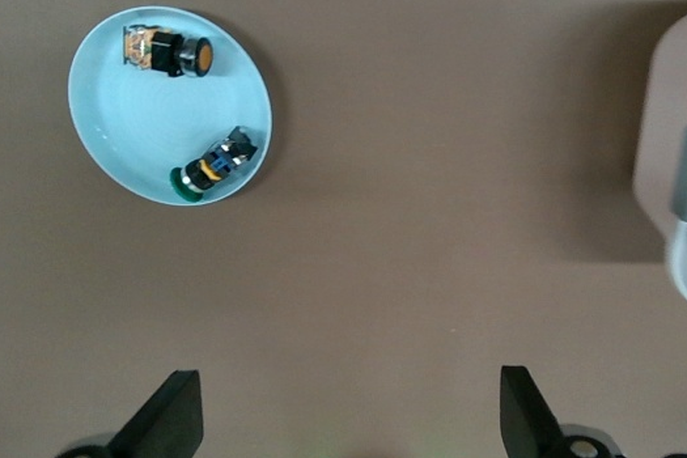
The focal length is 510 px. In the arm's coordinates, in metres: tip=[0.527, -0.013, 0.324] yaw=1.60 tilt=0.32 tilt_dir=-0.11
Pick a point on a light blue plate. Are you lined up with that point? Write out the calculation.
Light blue plate: pixel (144, 122)
Where the gripper would land: (390, 111)
Gap right in the picture ≈ -0.235 m
Gap up in the picture ≈ -0.007 m
Picture right, in the arm's axes = (cos(yaw), sin(yaw)) = (cos(1.60), sin(1.60)) = (-0.029, 1.000)
Picture up, in the arm's axes = (-sin(yaw), cos(yaw)) = (-1.000, -0.029)
Move = gap right × picture right + gap up × picture up = -0.235 × (-0.029, 1.000) + (-0.007) × (-1.000, -0.029) = (0.014, -0.235) m
Target = tip + move = (0.527, -0.013) + (0.014, -0.235) = (0.541, -0.248) m
Distance to move = √(0.014² + (-0.235)²) = 0.235 m
Lined up (within 0.02 m)? 0.235 ≥ 0.02, so no
